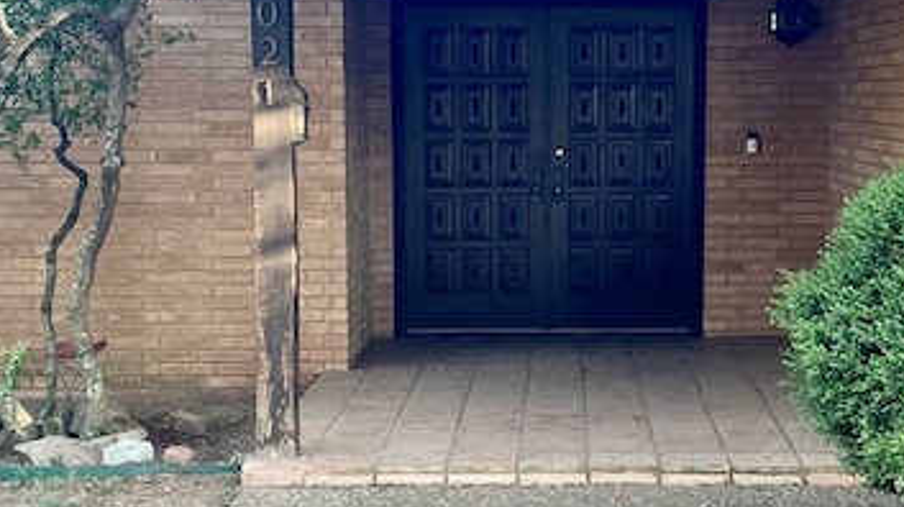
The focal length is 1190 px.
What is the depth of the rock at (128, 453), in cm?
582.0
